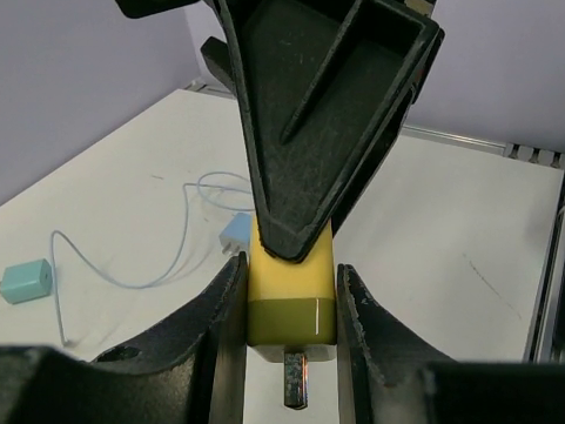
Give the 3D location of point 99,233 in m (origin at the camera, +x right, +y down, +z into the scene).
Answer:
(-0.236, 0.028, 0.612)

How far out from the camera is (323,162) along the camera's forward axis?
136 millimetres

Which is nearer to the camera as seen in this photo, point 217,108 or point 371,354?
point 371,354

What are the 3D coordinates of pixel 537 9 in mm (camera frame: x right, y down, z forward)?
(334, -265, 577)

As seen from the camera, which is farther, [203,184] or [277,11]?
[203,184]

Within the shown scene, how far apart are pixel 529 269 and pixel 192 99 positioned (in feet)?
2.132

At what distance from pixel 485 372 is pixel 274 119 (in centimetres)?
11.8

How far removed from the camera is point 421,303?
0.471 metres

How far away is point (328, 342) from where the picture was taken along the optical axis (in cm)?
12.7

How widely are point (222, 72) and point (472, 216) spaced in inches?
17.33

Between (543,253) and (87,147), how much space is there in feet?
2.283

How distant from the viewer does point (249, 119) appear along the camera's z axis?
14.0cm

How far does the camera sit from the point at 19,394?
3.7 cm

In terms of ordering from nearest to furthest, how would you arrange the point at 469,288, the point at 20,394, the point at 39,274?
the point at 20,394 → the point at 469,288 → the point at 39,274

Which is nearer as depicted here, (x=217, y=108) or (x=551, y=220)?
(x=551, y=220)

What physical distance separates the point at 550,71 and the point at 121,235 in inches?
24.56

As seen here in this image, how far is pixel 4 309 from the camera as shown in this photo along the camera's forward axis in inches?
20.92

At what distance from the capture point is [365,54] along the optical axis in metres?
0.141

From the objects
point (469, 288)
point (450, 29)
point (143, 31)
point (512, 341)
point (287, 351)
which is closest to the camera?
point (287, 351)

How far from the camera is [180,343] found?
0.083 m

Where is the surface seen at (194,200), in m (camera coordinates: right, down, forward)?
(-0.120, -0.016, 0.643)

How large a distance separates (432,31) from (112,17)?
0.747m

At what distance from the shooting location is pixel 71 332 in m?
0.495
